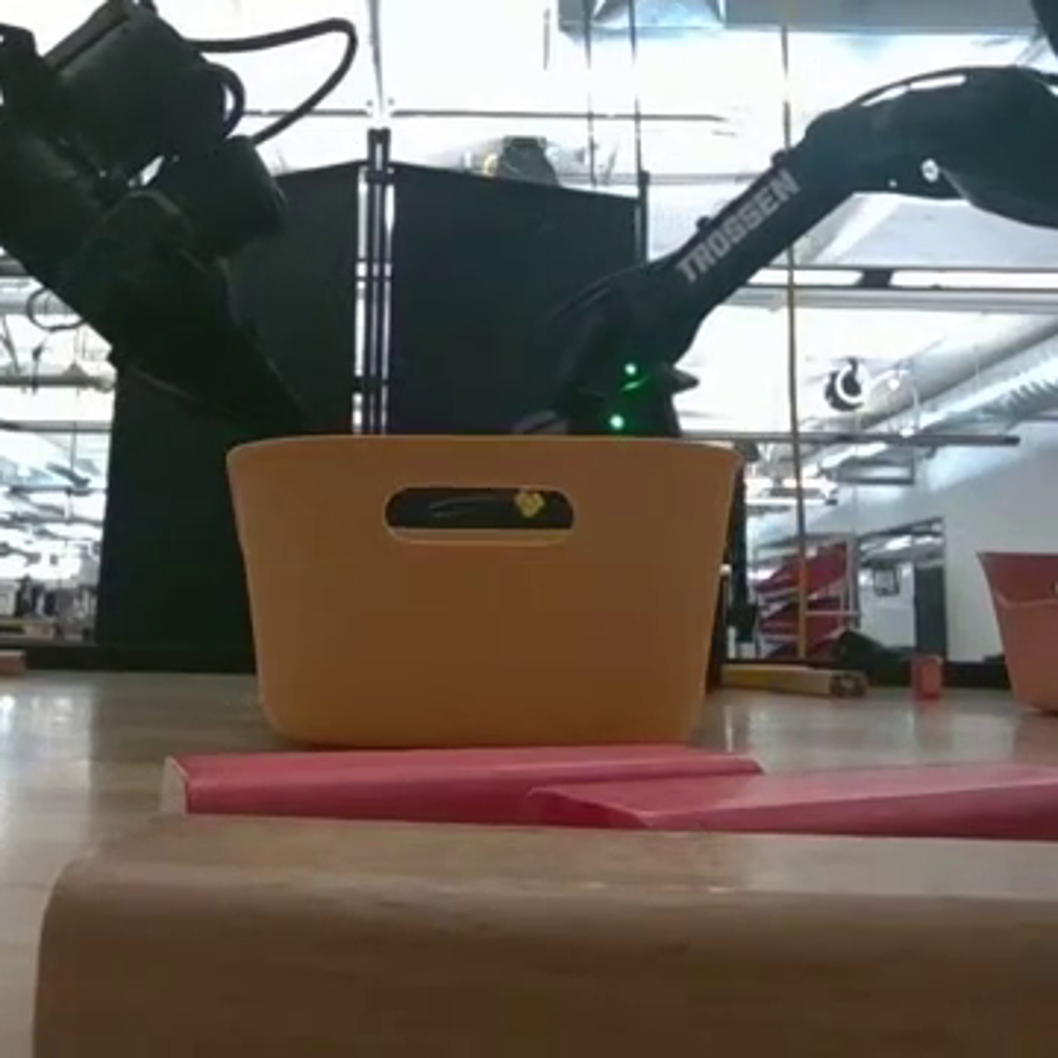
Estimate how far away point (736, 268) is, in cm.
62.6
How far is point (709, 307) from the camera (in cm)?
65.4
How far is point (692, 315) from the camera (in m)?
0.66
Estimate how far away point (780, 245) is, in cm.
62.0
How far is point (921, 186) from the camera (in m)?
0.59
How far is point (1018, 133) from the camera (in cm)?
49.7
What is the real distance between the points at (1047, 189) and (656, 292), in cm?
22.7
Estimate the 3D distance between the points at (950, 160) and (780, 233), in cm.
10.7
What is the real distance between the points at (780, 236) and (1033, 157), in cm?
14.6
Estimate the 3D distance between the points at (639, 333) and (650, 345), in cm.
1.5
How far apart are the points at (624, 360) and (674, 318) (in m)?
0.04
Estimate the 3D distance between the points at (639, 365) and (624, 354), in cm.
2.1
